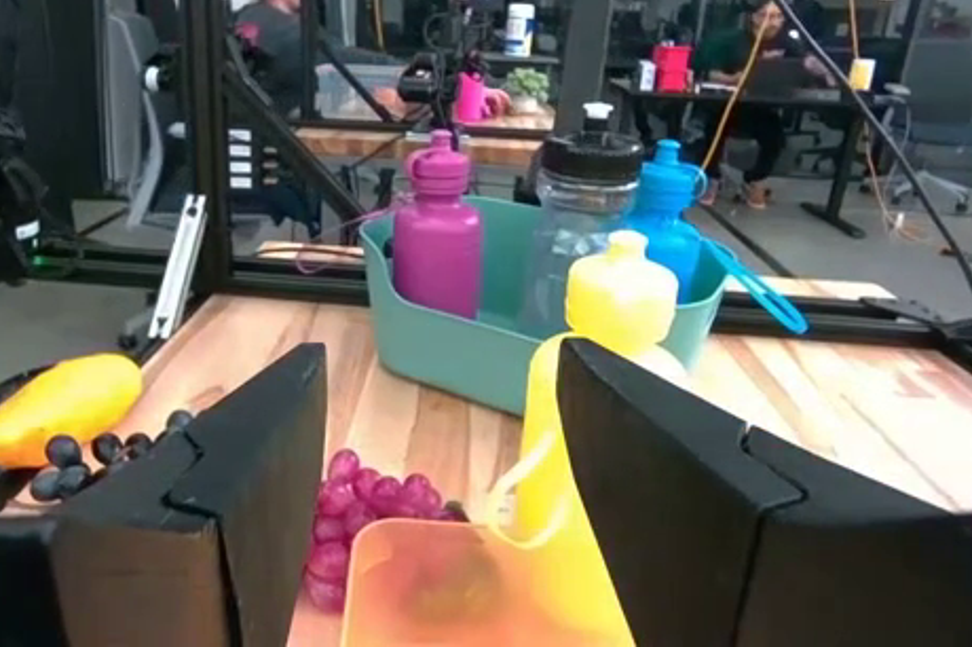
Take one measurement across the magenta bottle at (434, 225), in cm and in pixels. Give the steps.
True size ~ 6.7 cm
Edge pixels: (394, 225), (480, 225)
Apparent size = 480 - 394 = 86 px
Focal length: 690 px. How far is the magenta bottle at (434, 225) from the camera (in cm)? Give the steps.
Depth = focal length * true size / apparent size = 690 * 6.7 / 86 = 53.8 cm
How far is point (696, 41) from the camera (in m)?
4.214
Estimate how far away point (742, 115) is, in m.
4.001
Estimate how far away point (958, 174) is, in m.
4.349
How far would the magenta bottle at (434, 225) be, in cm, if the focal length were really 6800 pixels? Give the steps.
Depth = focal length * true size / apparent size = 6800 * 6.7 / 86 = 529.8 cm
